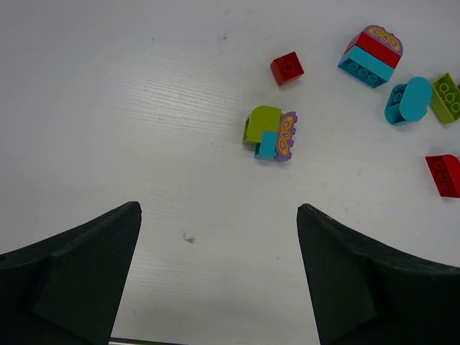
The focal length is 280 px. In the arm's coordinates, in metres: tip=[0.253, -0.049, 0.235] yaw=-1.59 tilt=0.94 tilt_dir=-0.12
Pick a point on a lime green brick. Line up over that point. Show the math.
Lime green brick: at (447, 97)
Spot straight below the gripper: (201, 198)
Offset right in the picture ≈ 0.343 m
Offset up in the picture ≈ 0.141 m
Picture right, in the arm's axes = (cos(yaw), sin(yaw)) = (cos(-1.59), sin(-1.59)) = (-0.019, -1.000)
Picture up, in the arm's axes = (-sin(yaw), cos(yaw)) = (1.000, -0.019)
Move = offset right × picture right + offset up × picture up = 0.343 × (-0.019, -1.000) + 0.141 × (1.000, -0.019) = (0.134, -0.346) m
Goal = tip + move = (0.253, -0.049) + (0.134, -0.346) = (0.387, -0.395) m
Distance to move = √(0.134² + (-0.346)²) = 0.371 m
Lined up before the move (within 0.02 m)? 0.371 ≥ 0.02, so no
